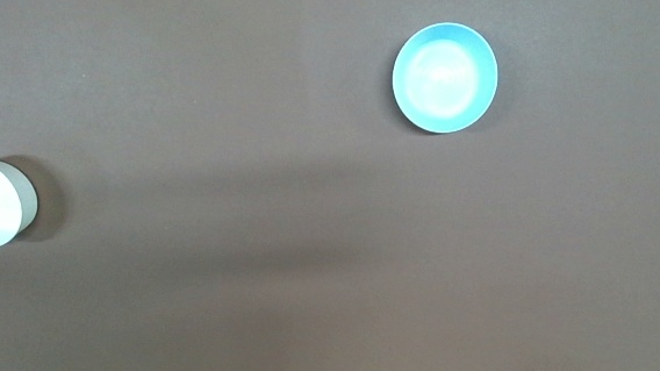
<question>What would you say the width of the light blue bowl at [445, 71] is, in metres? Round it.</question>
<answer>0.12 m</answer>
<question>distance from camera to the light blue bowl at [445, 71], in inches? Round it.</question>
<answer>21 in</answer>
